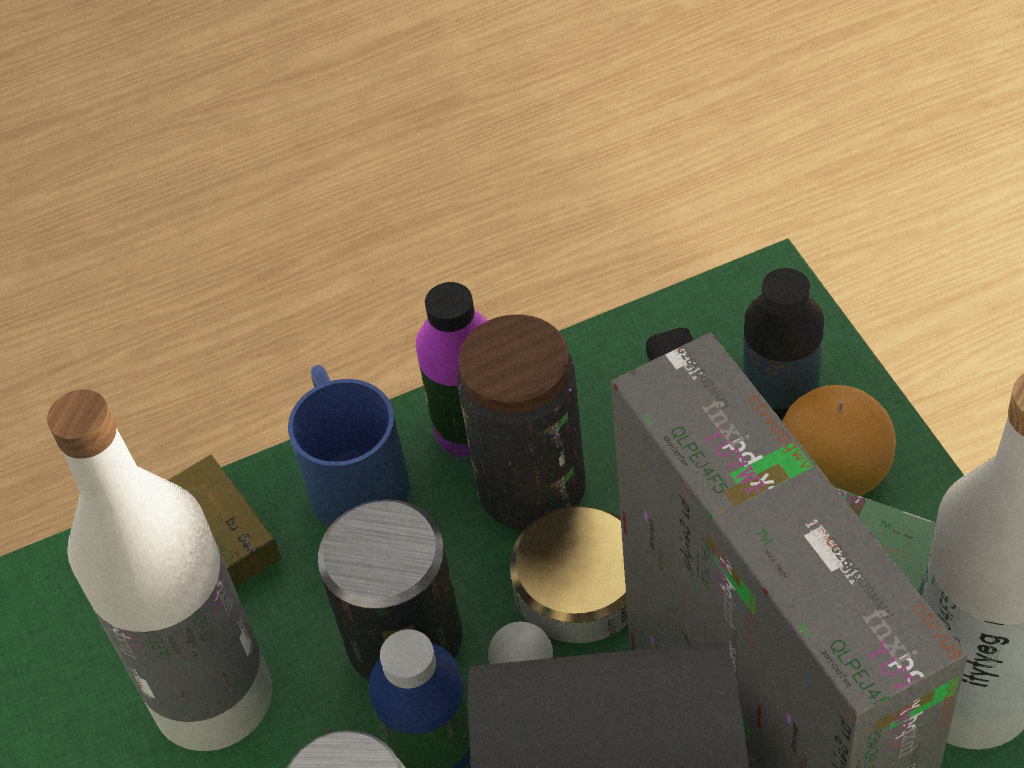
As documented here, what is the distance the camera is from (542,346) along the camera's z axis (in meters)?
1.077

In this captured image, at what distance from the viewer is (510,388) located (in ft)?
3.478

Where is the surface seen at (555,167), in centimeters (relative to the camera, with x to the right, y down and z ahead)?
(5.4, -26.9, 222.2)

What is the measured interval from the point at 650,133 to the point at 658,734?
1.618 metres

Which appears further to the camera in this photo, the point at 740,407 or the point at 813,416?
the point at 813,416

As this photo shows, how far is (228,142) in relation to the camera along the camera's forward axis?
7.542 feet

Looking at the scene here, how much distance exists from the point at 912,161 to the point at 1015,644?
1310 millimetres

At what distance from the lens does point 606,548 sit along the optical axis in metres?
1.117

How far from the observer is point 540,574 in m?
1.110

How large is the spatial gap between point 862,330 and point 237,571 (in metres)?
1.063

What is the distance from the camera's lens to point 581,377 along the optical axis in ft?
4.076

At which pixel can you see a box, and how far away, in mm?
[772, 574], 816 mm

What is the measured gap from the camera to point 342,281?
214.1 centimetres

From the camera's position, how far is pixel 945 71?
2263 millimetres

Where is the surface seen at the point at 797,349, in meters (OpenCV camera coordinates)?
(0.182, -0.022, 1.143)

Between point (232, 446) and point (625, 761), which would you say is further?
point (232, 446)

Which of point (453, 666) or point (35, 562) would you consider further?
point (35, 562)

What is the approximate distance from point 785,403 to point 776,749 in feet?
1.087
